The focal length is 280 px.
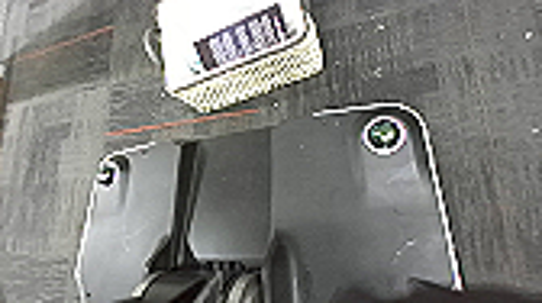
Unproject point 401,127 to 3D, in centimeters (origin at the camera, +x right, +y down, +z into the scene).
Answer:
(19.0, -3.7, 38.6)

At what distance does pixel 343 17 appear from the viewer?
754mm

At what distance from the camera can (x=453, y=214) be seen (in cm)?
58.5

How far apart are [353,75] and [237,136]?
361 mm

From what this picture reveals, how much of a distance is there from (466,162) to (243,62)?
1.732ft

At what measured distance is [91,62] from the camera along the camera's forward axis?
112.0cm

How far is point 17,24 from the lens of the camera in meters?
1.381

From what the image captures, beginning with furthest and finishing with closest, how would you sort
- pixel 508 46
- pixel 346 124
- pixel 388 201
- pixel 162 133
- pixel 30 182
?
pixel 30 182, pixel 162 133, pixel 508 46, pixel 346 124, pixel 388 201

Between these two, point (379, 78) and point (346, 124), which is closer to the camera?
point (346, 124)

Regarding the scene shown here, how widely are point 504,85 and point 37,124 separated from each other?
1.584 m

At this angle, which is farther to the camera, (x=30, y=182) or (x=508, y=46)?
(x=30, y=182)

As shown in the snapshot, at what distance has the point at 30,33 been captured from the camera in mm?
1324

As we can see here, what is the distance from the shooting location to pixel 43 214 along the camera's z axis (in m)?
1.074

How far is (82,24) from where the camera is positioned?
1186mm

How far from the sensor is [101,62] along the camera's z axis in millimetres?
1098

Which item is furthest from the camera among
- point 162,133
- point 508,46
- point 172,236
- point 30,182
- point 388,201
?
point 30,182

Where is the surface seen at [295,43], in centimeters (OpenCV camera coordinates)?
(6.9, -23.9, 60.9)

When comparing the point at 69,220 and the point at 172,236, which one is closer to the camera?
the point at 172,236

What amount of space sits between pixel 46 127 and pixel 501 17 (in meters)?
1.528

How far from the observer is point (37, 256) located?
1.044 meters

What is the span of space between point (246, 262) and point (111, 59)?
99.0cm

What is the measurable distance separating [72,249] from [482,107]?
1275 mm

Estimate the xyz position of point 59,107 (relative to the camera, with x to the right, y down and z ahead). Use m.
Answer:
(-0.832, -0.188, 1.148)
